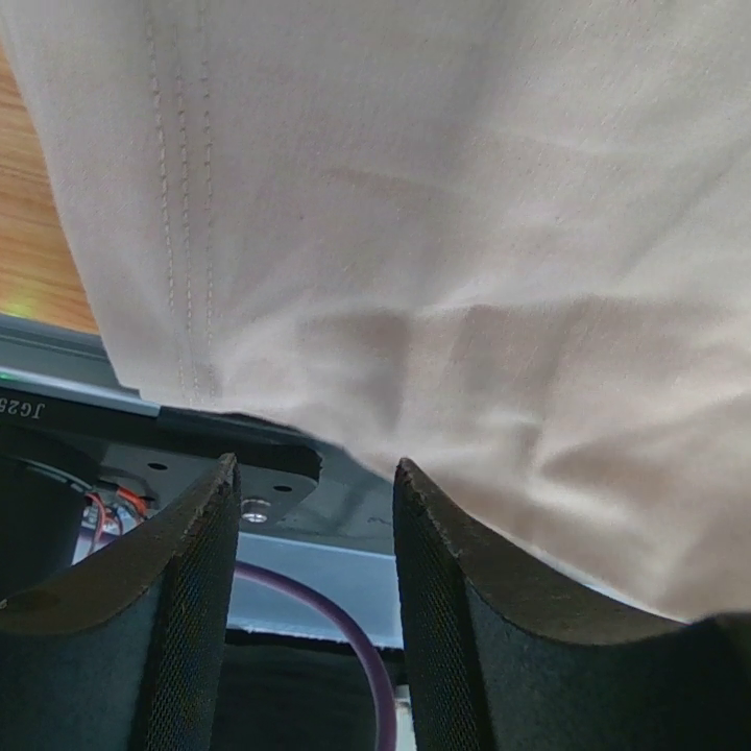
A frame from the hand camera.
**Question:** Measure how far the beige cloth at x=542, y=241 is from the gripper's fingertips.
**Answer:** The fingertips are 6.7 centimeters from the beige cloth at x=542, y=241.

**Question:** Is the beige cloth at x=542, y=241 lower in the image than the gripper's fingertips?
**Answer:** No.

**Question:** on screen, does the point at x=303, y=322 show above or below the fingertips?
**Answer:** The point at x=303, y=322 appears above the fingertips in the photo.

